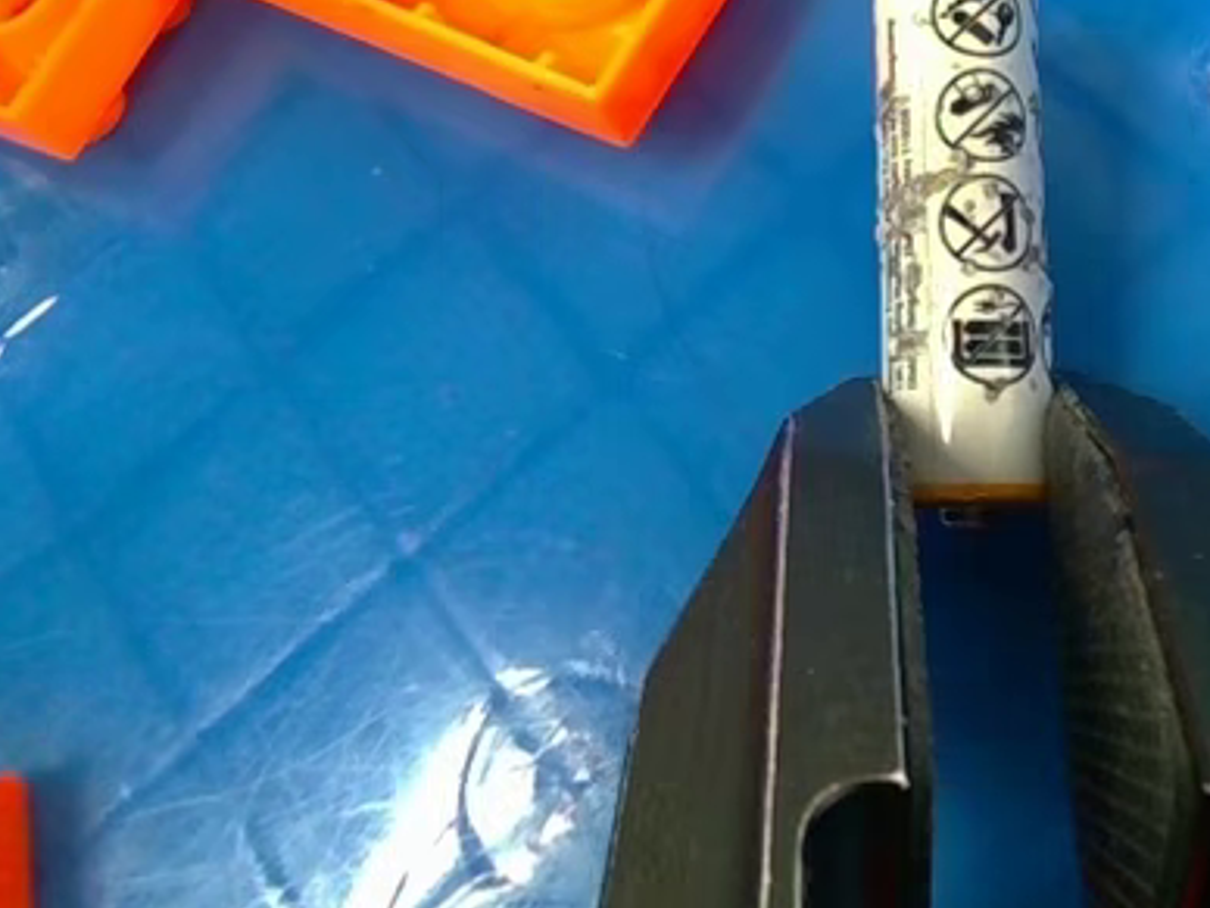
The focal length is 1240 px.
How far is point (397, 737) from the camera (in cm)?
10.9
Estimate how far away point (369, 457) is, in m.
0.12
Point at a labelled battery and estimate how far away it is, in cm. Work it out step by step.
Location: (965, 285)
Edge pixels: (879, 212), (1041, 208)
Apparent size = √((1041 - 879)² + (212 - 208)²) = 162 px
True size ≈ 1.3 cm
Distance = focal length · true size / apparent size = 1240 · 1.3 / 162 = 10.0 cm
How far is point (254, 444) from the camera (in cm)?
12.4
